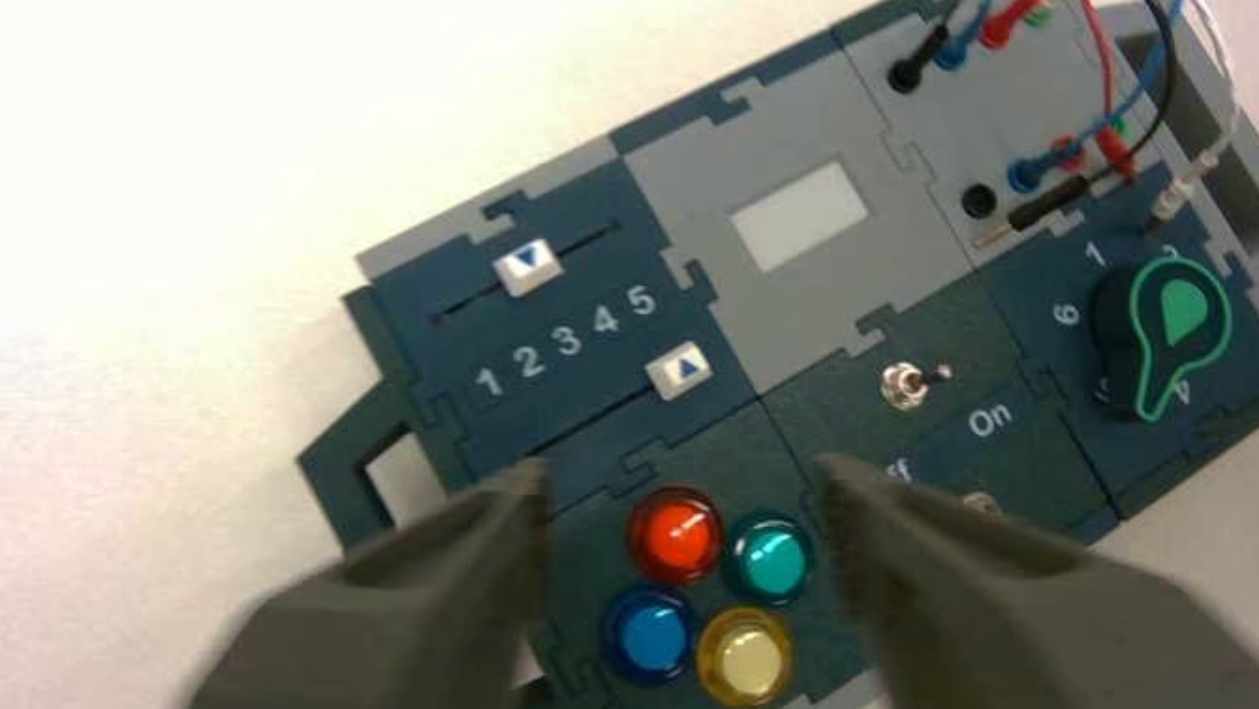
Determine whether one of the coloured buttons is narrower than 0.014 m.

No.

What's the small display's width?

0.026 m.

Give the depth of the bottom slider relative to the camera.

0.272 m.

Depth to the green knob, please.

0.292 m.

